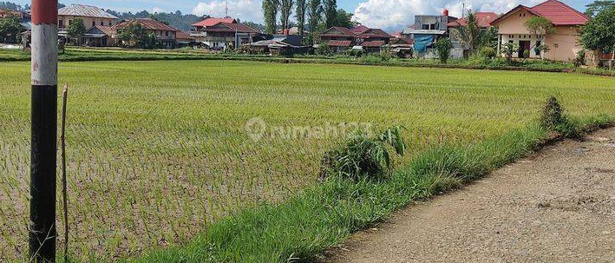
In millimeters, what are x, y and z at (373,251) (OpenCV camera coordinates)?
(407, 740, 4008)

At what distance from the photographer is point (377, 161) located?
223 inches

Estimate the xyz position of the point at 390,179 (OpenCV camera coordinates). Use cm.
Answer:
(75, 43, 580)

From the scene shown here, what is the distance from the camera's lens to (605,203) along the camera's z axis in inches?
216

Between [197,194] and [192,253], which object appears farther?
[197,194]

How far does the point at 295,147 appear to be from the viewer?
8.52m

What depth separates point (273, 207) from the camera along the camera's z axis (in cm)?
493

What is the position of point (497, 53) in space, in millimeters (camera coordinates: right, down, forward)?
(13107, -5386, 44713)

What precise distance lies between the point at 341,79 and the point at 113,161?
17.3 metres

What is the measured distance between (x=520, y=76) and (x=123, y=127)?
22.2 metres

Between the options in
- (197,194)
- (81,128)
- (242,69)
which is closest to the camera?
(197,194)

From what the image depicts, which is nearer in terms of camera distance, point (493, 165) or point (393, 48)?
point (493, 165)

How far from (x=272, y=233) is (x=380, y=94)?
13.6 metres

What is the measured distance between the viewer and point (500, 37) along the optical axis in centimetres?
4477

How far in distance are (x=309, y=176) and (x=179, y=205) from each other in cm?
176

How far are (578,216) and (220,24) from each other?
7675 cm

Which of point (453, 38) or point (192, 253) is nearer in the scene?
point (192, 253)

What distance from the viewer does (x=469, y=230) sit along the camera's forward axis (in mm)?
4515

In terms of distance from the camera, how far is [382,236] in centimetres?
432

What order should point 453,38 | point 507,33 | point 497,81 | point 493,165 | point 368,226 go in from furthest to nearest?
1. point 453,38
2. point 507,33
3. point 497,81
4. point 493,165
5. point 368,226

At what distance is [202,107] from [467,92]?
8.92 metres

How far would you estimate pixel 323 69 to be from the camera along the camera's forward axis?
1260 inches

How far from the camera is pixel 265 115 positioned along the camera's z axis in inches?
460
